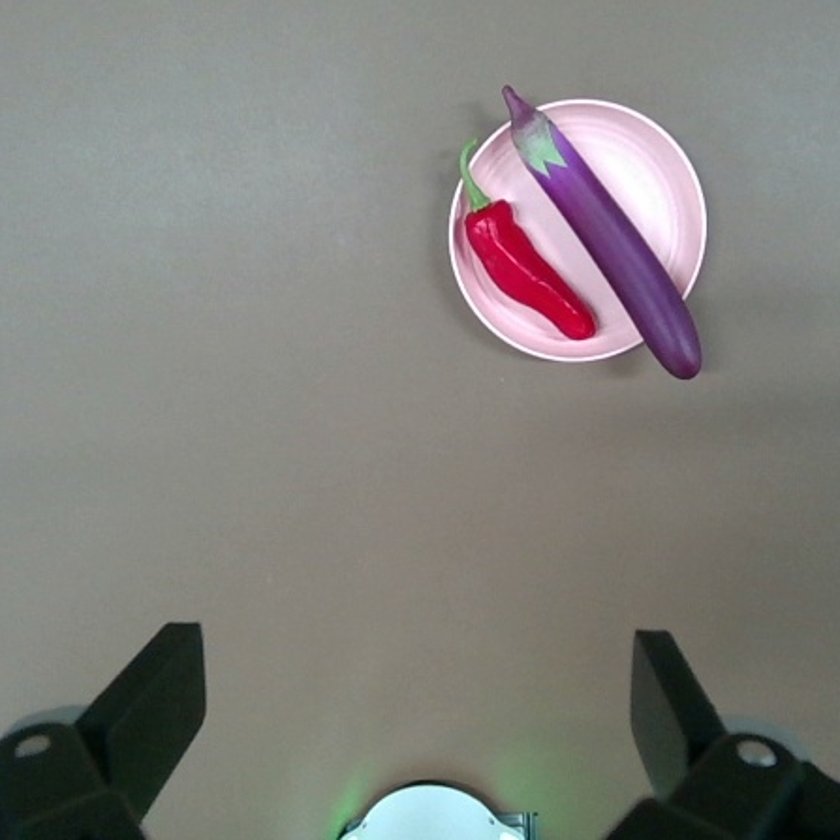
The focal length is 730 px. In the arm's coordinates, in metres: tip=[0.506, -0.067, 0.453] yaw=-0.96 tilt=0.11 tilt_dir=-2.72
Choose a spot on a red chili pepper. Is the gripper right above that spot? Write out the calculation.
Red chili pepper: pixel (515, 265)
Spot straight below the gripper: (463, 363)
Error right in the picture ~ 0.042 m
Error up in the picture ~ 0.082 m
Picture right, in the arm's axes = (cos(yaw), sin(yaw)) = (cos(-0.96), sin(-0.96)) = (0.574, -0.819)
Picture up, in the arm's axes = (-sin(yaw), cos(yaw)) = (0.819, 0.574)
Move = error right * picture right + error up * picture up = 0.042 * (0.574, -0.819) + 0.082 * (0.819, 0.574) = (0.091, 0.013) m
Target = tip + move = (0.506, -0.067) + (0.091, 0.013) = (0.597, -0.054) m
Distance to move = sqrt(0.091**2 + 0.013**2) = 0.092 m
Lined up (within 0.02 m)? 0.092 >= 0.02, so no
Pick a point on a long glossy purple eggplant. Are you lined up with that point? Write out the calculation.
Long glossy purple eggplant: pixel (615, 243)
Spot straight below the gripper: (463, 363)
Error right in the picture ~ 0.112 m
Error up in the picture ~ 0.097 m
Picture right, in the arm's axes = (cos(yaw), sin(yaw)) = (cos(-0.96), sin(-0.96)) = (0.574, -0.819)
Picture up, in the arm's axes = (-sin(yaw), cos(yaw)) = (0.819, 0.574)
Move = error right * picture right + error up * picture up = 0.112 * (0.574, -0.819) + 0.097 * (0.819, 0.574) = (0.144, -0.036) m
Target = tip + move = (0.506, -0.067) + (0.144, -0.036) = (0.650, -0.103) m
Distance to move = sqrt(0.144**2 + (-0.036)**2) = 0.148 m
Lined up (within 0.02 m)? 0.148 >= 0.02, so no
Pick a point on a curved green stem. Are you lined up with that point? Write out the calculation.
Curved green stem: pixel (478, 200)
Spot straight below the gripper: (463, 363)
Error right in the picture ~ 0.014 m
Error up in the picture ~ 0.132 m
Picture right, in the arm's axes = (cos(yaw), sin(yaw)) = (cos(-0.96), sin(-0.96)) = (0.574, -0.819)
Picture up, in the arm's axes = (-sin(yaw), cos(yaw)) = (0.819, 0.574)
Move = error right * picture right + error up * picture up = 0.014 * (0.574, -0.819) + 0.132 * (0.819, 0.574) = (0.116, 0.064) m
Target = tip + move = (0.506, -0.067) + (0.116, 0.064) = (0.622, -0.003) m
Distance to move = sqrt(0.116**2 + 0.064**2) = 0.132 m
Lined up (within 0.02 m)? 0.132 >= 0.02, so no
